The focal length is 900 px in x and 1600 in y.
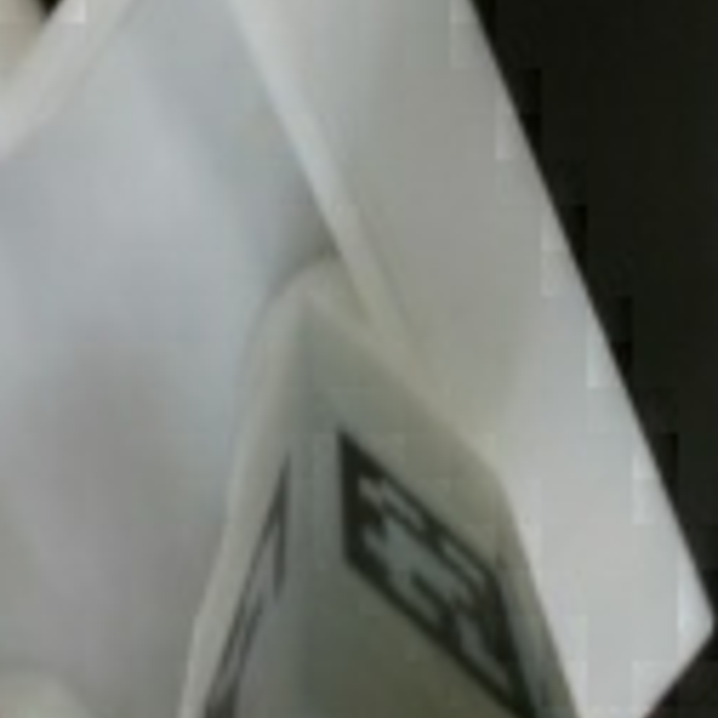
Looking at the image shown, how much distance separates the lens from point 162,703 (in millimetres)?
158

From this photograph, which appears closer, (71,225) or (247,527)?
(247,527)

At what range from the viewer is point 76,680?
0.157 meters

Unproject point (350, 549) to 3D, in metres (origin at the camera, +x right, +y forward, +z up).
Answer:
(-0.001, 0.082, -0.010)

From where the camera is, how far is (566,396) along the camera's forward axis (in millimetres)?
123

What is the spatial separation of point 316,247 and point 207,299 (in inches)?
0.73

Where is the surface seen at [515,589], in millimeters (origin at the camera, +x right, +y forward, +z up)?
(17, 101, -14)

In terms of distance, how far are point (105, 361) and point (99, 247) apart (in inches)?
0.43

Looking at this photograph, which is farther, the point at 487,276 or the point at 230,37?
the point at 230,37

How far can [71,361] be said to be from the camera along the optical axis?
14.8 centimetres

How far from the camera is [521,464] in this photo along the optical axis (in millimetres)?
124

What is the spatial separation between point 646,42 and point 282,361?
6.8 cm

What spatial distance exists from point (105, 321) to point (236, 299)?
22 mm

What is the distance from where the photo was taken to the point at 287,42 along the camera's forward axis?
0.115 metres

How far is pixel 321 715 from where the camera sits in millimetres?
62

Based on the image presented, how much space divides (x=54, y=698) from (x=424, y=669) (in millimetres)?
99

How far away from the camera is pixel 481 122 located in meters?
0.117

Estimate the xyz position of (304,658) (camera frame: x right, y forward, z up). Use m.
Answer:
(-0.004, 0.066, -0.012)

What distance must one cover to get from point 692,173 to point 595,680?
5.2cm

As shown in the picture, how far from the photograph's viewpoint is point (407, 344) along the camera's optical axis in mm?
121
